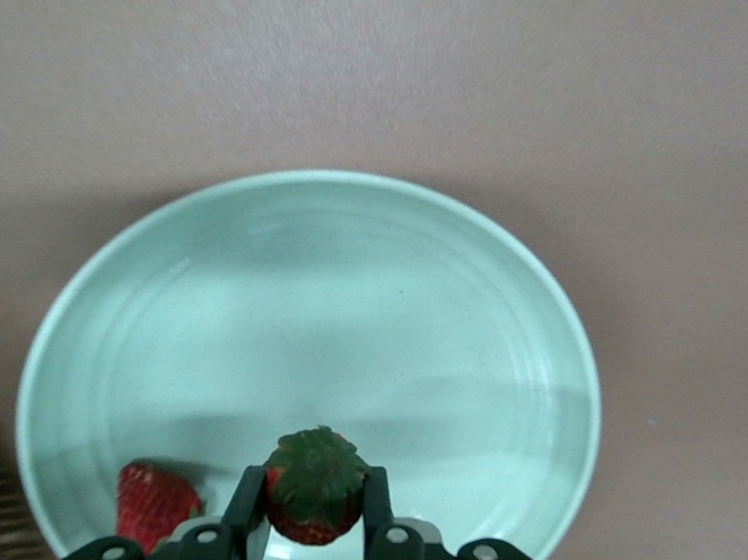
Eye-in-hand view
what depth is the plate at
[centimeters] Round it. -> 18 cm
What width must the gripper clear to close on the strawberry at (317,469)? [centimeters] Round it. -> 3 cm
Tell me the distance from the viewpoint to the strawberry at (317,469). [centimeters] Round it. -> 14 cm
